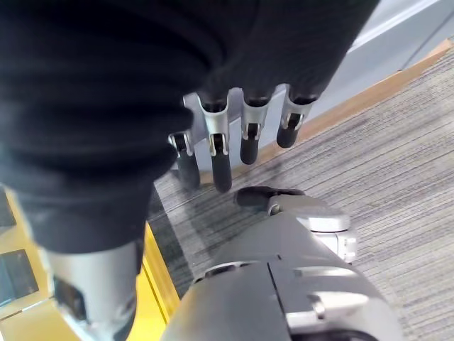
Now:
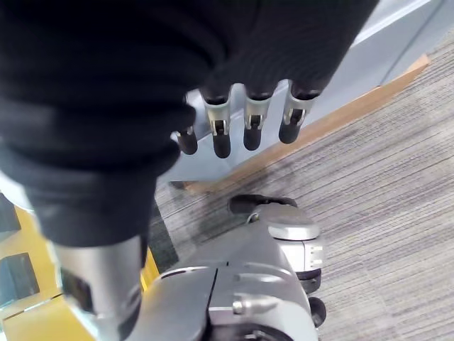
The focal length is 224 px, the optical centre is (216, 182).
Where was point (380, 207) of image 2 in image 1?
[391, 197]
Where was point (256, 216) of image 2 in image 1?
[277, 207]
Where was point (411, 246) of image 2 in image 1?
[422, 237]
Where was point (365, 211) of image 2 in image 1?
[376, 202]
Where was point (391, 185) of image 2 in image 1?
[402, 175]
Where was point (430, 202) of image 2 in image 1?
[441, 193]
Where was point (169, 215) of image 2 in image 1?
[173, 209]
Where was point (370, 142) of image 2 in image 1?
[382, 131]
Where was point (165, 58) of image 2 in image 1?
on the gripper
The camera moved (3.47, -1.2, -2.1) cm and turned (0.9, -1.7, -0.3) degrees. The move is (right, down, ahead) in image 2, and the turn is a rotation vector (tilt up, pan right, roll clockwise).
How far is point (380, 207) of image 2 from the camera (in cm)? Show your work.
In image 1: (391, 197)
Lens distortion: small
With the camera's turn undone = (391, 197) rotated by (-0.9, 1.7, 0.3) degrees = (402, 202)
Parallax in x = 402 - 380 = 22 px
Pixels from centre = 402 - 216 = 186 px
Depth = (focal length · move right - pixels from centre · move ahead) / parallax = (224 · 3.47 - 186 · (-2.1)) / 22 = (777.28 - (-390.6)) / 22 = 1167.88 / 22 = 53.1 cm
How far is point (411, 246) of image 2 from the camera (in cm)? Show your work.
In image 1: (422, 237)
Lens distortion: small
With the camera's turn undone = (422, 237) rotated by (-0.9, 1.7, 0.3) degrees = (435, 244)
Parallax in x = 435 - 411 = 24 px
Pixels from centre = 435 - 216 = 219 px
Depth = (focal length · move right - pixels from centre · move ahead) / parallax = (224 · 3.47 - 219 · (-2.1)) / 24 = (777.28 - (-459.9)) / 24 = 1237.18 / 24 = 51.5 cm
